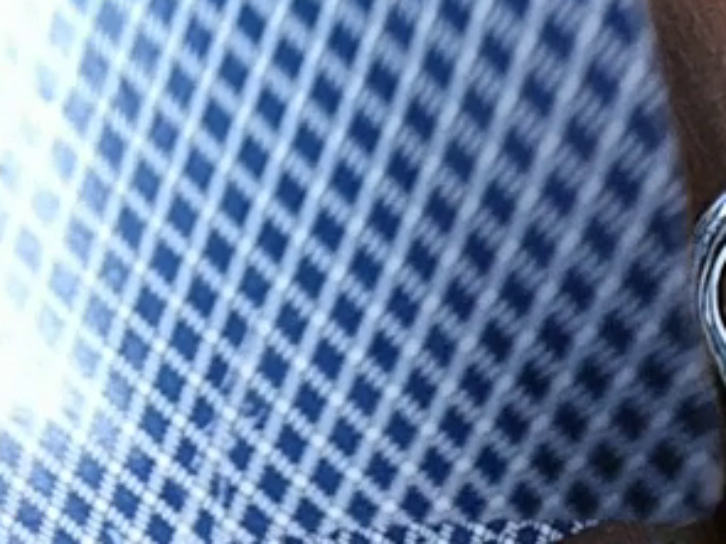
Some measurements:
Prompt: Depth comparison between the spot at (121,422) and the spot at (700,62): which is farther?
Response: The spot at (700,62)

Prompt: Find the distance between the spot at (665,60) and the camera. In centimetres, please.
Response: About 12.8 cm

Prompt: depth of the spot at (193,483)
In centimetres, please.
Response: About 7.0 cm

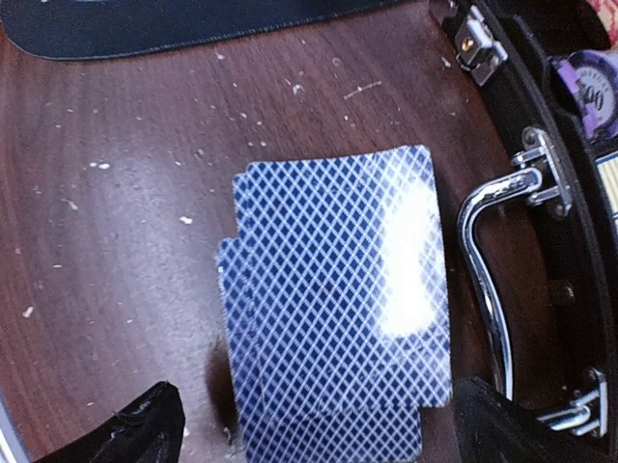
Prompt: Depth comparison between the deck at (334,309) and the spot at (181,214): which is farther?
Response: The spot at (181,214)

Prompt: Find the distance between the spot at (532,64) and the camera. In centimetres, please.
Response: About 9.1 cm

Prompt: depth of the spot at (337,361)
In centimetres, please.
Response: About 9.4 cm

